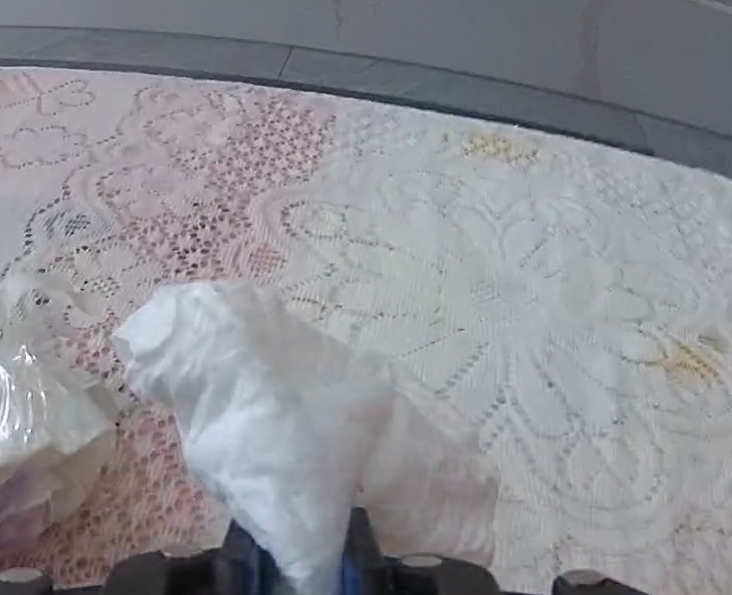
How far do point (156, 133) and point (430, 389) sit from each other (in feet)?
0.75

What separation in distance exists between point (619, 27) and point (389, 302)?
140.0cm

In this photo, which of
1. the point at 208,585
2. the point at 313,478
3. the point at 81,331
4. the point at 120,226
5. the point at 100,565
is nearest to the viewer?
the point at 208,585

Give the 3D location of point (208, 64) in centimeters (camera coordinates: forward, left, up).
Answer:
(145.6, 31.5, 48.2)

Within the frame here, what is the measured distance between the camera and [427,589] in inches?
3.64

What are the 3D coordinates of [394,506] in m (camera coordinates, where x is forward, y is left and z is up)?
(0.128, -0.005, -0.037)

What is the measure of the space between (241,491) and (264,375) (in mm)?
21

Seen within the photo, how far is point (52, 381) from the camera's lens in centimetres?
19.6

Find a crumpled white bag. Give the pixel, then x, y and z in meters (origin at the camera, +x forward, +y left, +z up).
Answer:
[286,413], at (0.123, 0.013, -0.019)

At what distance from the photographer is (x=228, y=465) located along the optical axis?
0.12 meters

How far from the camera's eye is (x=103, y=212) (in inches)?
13.25

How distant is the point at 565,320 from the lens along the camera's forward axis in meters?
0.33

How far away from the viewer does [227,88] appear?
1.507 ft

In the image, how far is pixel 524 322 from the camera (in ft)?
1.05

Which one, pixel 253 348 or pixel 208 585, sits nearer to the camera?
pixel 208 585

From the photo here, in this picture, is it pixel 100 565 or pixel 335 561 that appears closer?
pixel 335 561

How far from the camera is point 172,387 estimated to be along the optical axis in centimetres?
13.0

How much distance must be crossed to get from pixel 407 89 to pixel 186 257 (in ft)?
4.08
